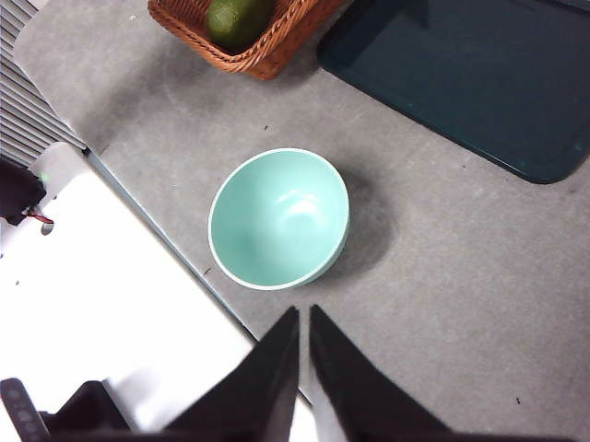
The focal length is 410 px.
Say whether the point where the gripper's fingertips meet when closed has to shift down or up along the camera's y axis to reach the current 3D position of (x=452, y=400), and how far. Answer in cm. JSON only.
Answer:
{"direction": "down", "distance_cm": 9.9}

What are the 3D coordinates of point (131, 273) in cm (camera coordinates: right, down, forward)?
(-17.5, 5.5, 42.8)

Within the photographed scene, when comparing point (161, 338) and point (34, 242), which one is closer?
point (161, 338)

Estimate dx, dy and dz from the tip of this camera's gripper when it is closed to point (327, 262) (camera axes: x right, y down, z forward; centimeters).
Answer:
(1.8, 0.3, 18.6)

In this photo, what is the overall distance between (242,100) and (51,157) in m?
0.268

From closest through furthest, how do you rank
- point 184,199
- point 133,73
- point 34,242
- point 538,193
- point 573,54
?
1. point 538,193
2. point 573,54
3. point 184,199
4. point 34,242
5. point 133,73

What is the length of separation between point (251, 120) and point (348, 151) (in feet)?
0.390

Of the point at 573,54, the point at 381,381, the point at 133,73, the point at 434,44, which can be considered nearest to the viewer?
the point at 381,381

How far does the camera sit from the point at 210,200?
0.429 meters

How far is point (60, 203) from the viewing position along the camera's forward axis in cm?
49.6

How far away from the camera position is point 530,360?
0.290m

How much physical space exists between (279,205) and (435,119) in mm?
160

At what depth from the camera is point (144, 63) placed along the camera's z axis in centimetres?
53.4

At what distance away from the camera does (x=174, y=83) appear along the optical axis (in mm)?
504

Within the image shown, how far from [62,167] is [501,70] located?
49.8 cm

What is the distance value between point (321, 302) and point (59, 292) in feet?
0.967

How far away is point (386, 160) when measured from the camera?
37.6 cm

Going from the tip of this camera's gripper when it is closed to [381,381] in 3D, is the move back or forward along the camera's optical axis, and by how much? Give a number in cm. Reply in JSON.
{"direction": "back", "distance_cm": 4.3}

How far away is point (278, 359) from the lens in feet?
0.291

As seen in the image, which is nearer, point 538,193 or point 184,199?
point 538,193

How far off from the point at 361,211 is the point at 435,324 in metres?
0.112

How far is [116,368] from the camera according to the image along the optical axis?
1.296 ft

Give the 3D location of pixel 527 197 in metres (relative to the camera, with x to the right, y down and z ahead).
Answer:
(0.175, -0.017, 0.325)

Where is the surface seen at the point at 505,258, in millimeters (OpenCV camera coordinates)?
(154, 29, 316)

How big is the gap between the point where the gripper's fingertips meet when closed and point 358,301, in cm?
22.8

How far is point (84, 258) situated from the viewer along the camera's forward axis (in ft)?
1.494

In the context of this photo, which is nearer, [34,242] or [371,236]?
[371,236]
